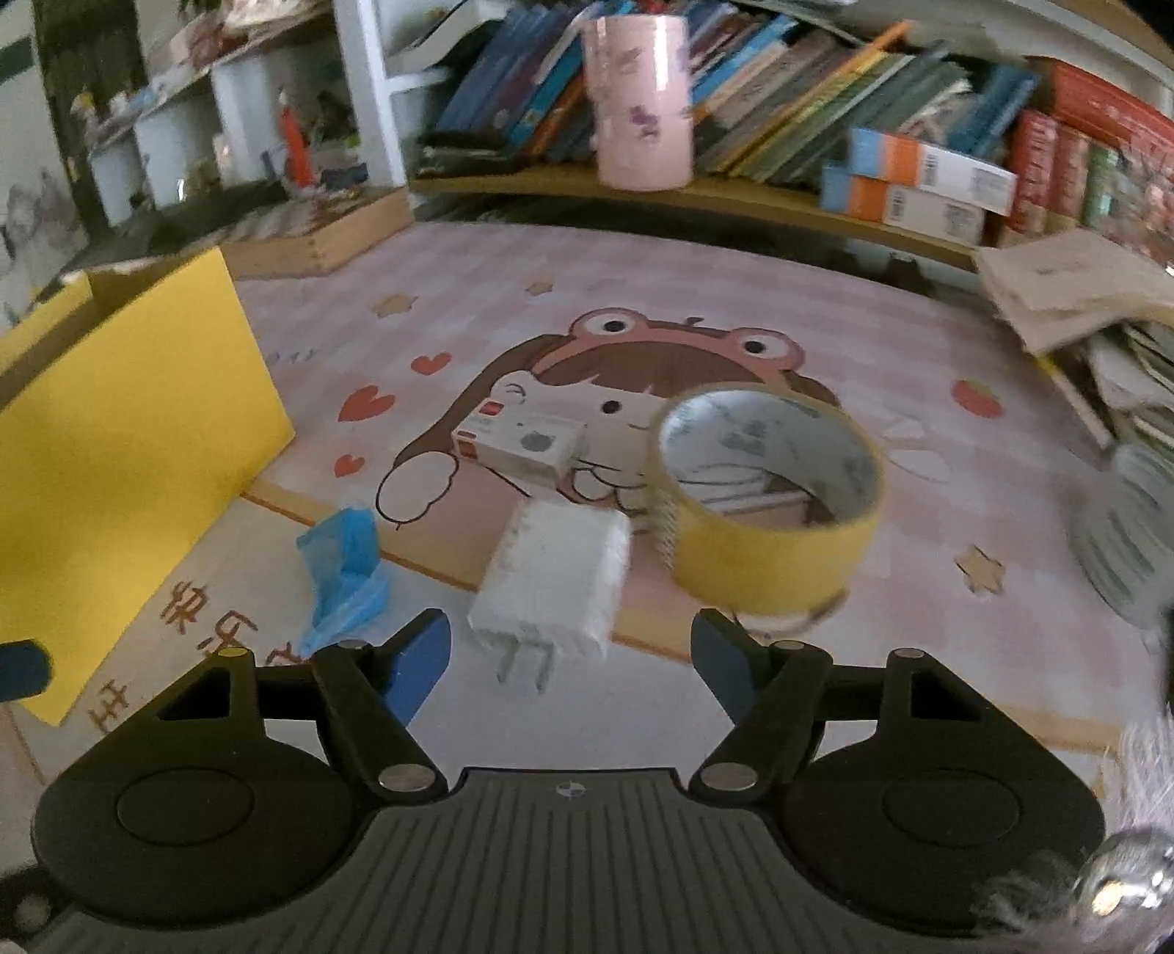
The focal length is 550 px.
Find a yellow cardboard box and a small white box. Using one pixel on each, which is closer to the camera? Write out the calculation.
Yellow cardboard box: pixel (140, 405), depth ≈ 18.4 cm
Small white box: pixel (503, 439), depth ≈ 23.9 cm
Depths: 18.4 < 23.9
Closer to the camera: yellow cardboard box
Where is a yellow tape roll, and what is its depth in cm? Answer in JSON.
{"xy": [719, 445], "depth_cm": 22.6}
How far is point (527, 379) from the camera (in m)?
0.297
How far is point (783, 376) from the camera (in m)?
0.281
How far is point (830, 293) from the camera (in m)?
0.351
